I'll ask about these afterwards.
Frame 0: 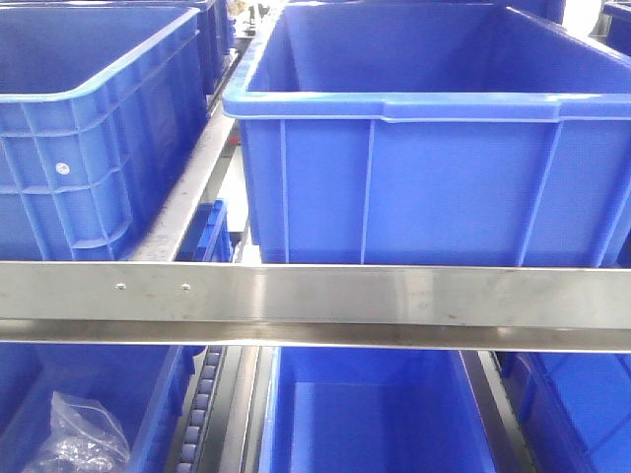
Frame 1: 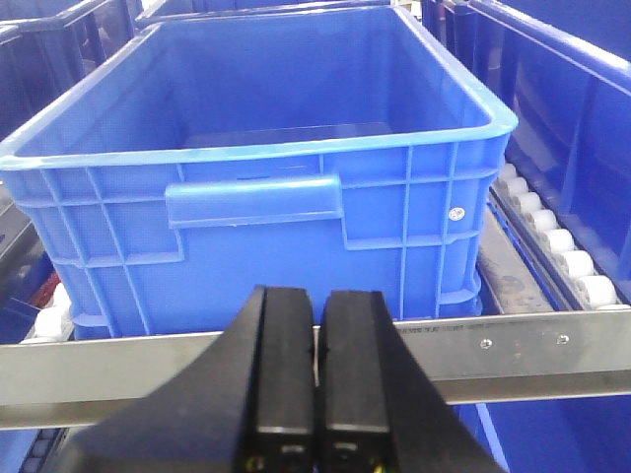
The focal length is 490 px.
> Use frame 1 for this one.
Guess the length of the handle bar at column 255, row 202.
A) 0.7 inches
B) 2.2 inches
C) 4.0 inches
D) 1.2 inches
C
